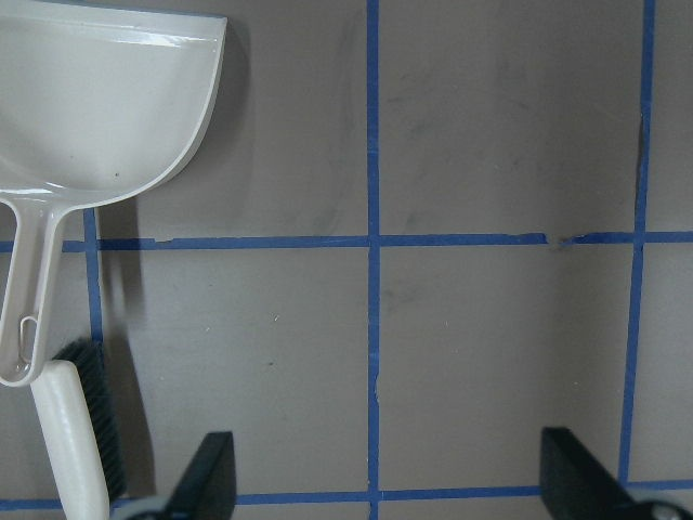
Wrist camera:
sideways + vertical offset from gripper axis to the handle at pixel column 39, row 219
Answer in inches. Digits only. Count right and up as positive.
[-9.7, 2.7]

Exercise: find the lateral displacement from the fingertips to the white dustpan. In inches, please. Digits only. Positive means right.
-8.4

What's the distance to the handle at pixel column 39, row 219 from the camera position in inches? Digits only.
14.8

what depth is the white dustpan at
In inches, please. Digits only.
16.5

